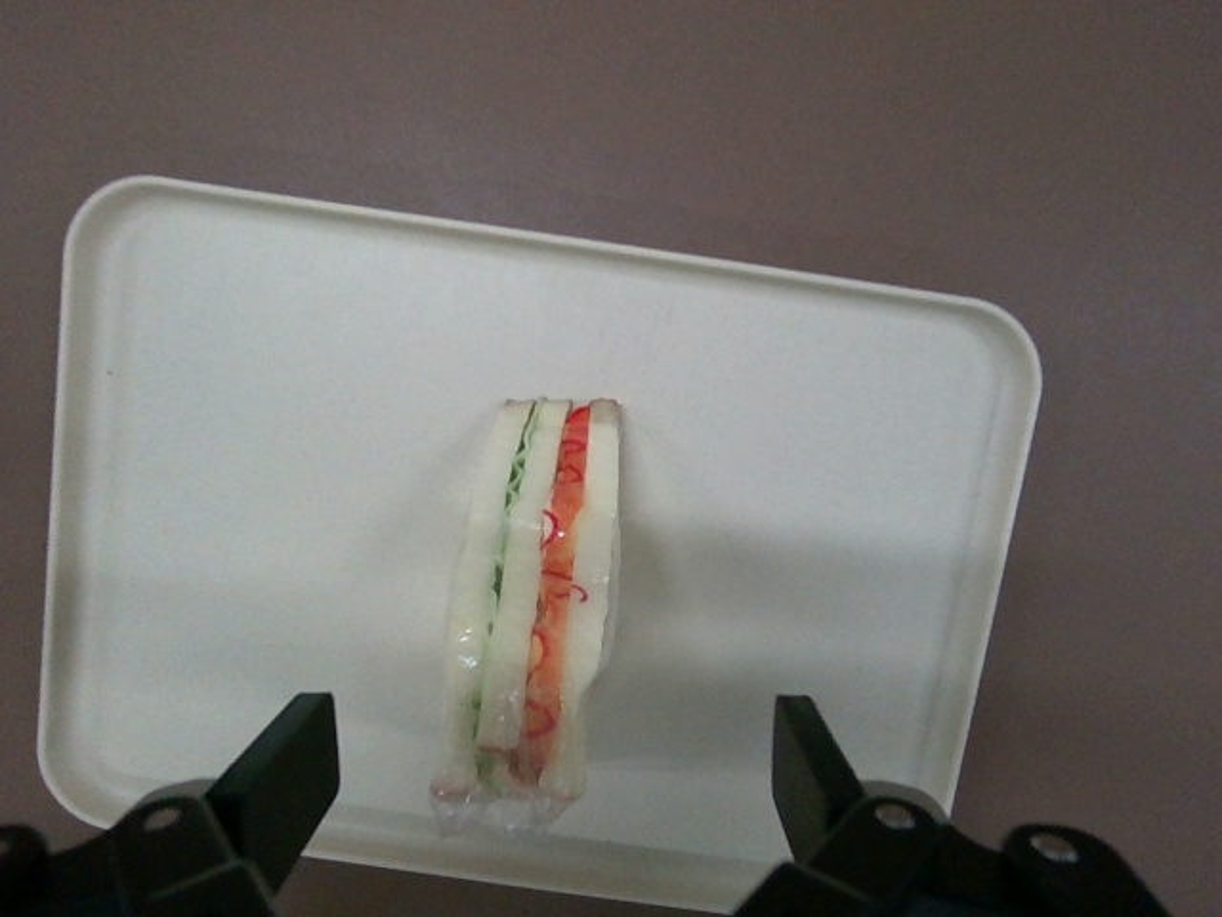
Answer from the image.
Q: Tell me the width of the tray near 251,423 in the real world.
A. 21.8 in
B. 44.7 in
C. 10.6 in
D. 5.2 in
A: C.
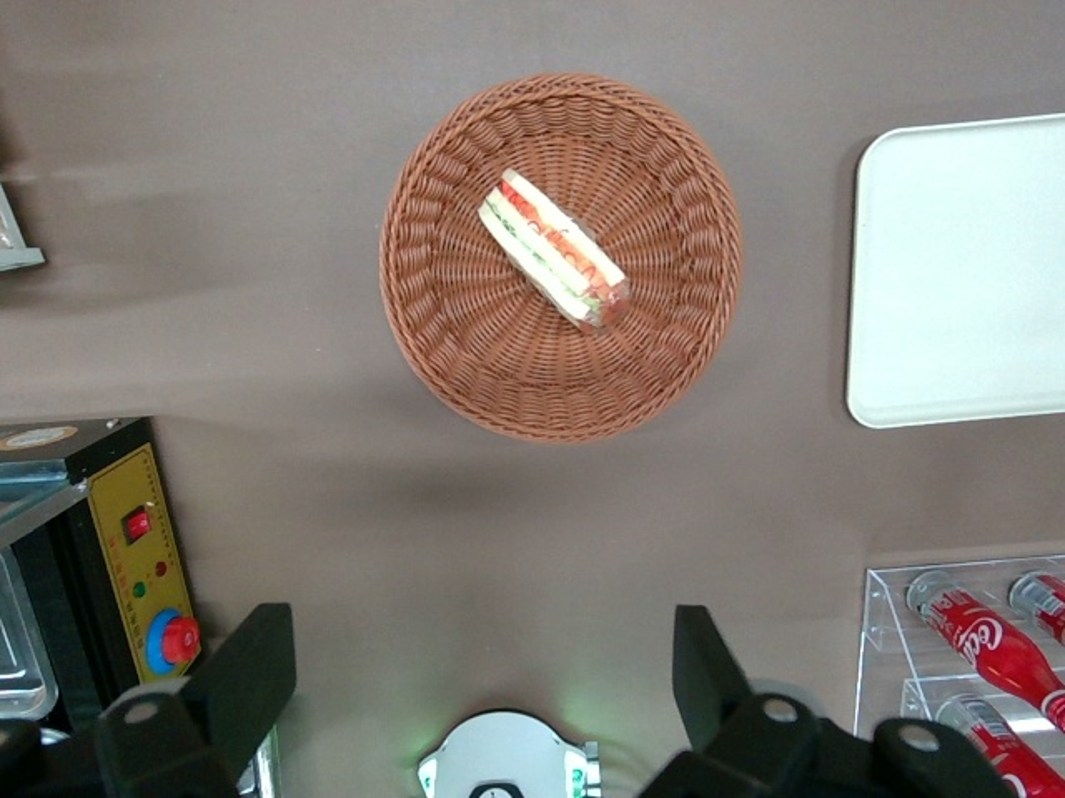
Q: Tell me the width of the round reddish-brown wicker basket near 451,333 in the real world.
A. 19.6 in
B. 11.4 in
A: B.
